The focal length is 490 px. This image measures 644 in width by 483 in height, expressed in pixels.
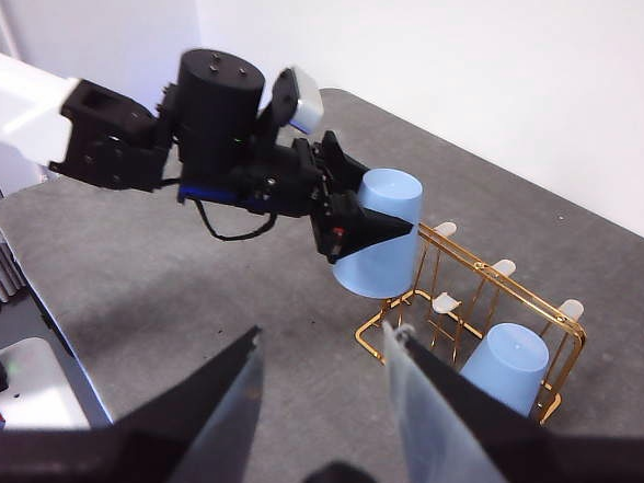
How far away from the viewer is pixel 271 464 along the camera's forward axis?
510mm

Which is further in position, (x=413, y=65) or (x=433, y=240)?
(x=413, y=65)

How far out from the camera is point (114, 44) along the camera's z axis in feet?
4.29

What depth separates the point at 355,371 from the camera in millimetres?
594

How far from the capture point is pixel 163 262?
721mm

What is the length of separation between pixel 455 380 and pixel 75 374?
1.947ft

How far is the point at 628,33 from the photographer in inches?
26.98

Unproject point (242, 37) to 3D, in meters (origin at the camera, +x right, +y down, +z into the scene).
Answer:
(-0.214, -0.552, 1.348)

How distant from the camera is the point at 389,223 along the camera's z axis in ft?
1.36

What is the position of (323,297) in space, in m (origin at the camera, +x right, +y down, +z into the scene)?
(0.002, 0.077, 0.680)

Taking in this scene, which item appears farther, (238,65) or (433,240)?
(433,240)

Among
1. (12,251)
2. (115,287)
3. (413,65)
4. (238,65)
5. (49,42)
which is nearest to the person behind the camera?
(238,65)

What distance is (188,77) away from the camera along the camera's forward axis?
34.5 centimetres

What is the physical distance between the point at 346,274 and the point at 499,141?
1.913 ft

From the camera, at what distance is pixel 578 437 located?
57 mm

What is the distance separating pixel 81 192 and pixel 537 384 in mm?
746

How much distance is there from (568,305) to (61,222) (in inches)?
28.23

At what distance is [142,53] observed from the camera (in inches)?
53.89

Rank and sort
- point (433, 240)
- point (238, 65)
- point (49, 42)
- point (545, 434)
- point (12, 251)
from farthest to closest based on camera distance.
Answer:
point (49, 42)
point (12, 251)
point (433, 240)
point (238, 65)
point (545, 434)

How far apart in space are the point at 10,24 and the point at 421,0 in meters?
0.93

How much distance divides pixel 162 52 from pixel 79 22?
0.23m

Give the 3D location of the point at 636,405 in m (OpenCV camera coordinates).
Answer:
(0.364, 0.190, 0.564)

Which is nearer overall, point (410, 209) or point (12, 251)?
point (410, 209)
